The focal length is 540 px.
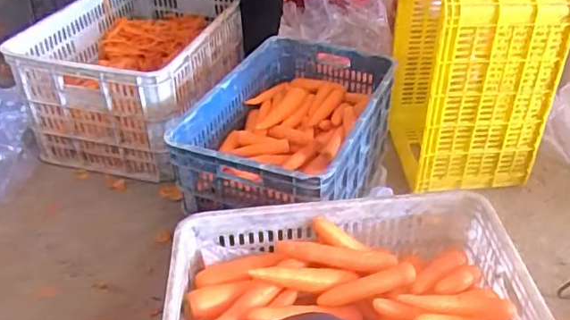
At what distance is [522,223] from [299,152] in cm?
56.9

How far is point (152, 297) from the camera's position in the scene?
1139mm

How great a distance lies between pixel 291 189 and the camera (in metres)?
1.052

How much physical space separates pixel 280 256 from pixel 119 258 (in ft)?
1.523

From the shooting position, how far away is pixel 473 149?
127.8cm

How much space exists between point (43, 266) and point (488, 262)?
915 mm

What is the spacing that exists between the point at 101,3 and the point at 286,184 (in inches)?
36.92

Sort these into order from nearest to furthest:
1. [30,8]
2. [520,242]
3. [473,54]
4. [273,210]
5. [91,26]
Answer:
[273,210] → [473,54] → [520,242] → [91,26] → [30,8]

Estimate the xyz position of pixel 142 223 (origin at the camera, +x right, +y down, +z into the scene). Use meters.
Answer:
(-0.325, 0.143, 1.318)

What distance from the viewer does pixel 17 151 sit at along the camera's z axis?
54.41 inches

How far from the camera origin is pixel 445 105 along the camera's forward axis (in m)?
1.187

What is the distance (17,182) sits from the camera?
4.611 ft

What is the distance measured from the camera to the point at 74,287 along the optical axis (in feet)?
3.901

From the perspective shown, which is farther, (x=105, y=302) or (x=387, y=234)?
(x=105, y=302)

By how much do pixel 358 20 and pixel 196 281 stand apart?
971 mm

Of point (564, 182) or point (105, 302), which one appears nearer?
point (105, 302)

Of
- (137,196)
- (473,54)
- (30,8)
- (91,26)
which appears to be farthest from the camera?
(30,8)

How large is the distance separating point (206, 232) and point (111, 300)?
34.3 centimetres

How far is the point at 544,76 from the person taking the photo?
1.172 metres

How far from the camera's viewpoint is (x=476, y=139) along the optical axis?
1.263 m

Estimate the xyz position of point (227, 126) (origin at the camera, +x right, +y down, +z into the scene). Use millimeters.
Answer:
(-136, -82, 1337)

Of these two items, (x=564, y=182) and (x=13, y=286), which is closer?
(x=13, y=286)

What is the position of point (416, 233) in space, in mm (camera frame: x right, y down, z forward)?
(249, 139, 1017)
